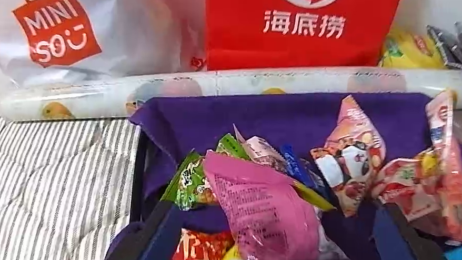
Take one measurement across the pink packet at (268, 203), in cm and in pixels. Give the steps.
True span ~ 5.0 cm
Opposite edges: (228, 222), (296, 191)
Apparent span = sqrt((296 - 228)**2 + (222 - 191)**2) = 75 px
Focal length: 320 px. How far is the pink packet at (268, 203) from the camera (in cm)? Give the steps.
Distance from the camera = focal length * true span / apparent span = 320 * 5.0 / 75 = 21.3 cm
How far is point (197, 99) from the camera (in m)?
0.326
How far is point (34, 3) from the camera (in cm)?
24.3
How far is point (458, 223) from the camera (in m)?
0.210
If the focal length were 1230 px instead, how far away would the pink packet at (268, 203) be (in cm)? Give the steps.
Distance from the camera = focal length * true span / apparent span = 1230 * 5.0 / 75 = 82.0 cm
